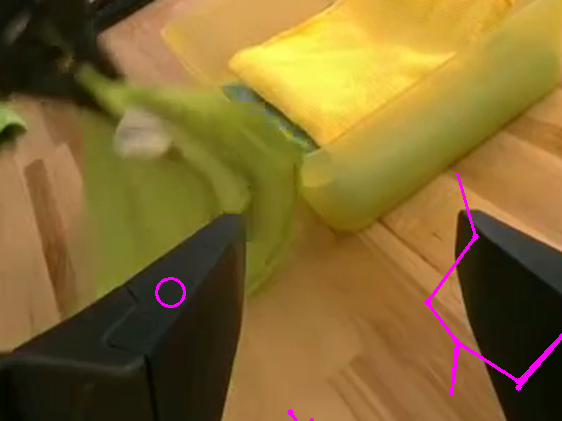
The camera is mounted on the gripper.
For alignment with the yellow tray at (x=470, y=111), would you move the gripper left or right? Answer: right
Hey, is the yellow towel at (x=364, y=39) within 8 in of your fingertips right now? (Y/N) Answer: N
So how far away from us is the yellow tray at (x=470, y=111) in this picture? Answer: ~11.8 in
